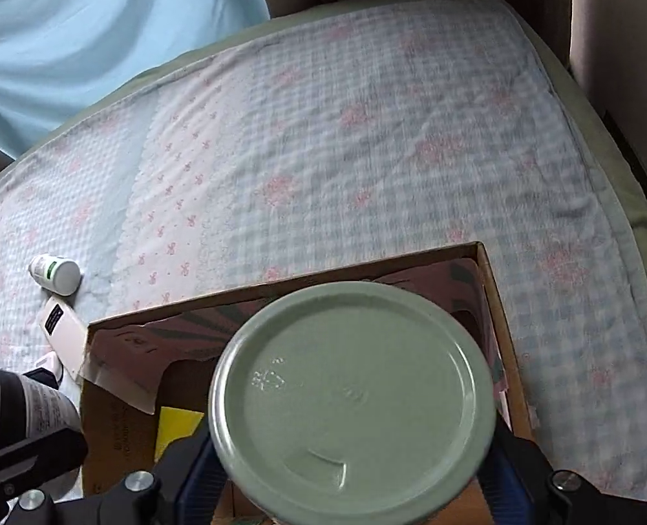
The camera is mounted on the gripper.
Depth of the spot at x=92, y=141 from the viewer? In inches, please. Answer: 26.1 in
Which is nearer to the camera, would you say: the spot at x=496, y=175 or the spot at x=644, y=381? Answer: The spot at x=644, y=381
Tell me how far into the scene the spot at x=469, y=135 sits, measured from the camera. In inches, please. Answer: 15.3 in
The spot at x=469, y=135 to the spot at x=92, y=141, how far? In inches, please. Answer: 26.6 in
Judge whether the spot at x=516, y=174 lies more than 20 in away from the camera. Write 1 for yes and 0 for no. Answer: 0
